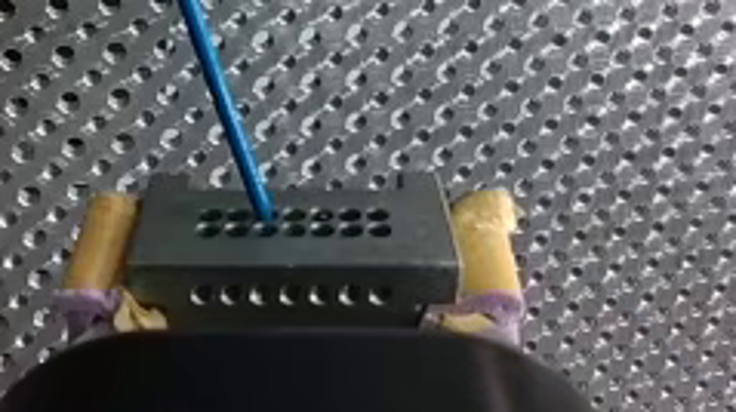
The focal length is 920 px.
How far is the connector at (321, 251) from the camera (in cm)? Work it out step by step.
True span ≈ 4.2 cm
Endpoints: (124, 254), (453, 250)
Span in pixels = √((453 − 124)² + (254 − 250)²) = 329 px
Depth = focal length × true span ÷ span in pixels = 920 × 4.2 ÷ 329 = 11.7 cm
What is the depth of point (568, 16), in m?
0.400
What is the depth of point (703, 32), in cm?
41.4
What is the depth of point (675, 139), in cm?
43.3
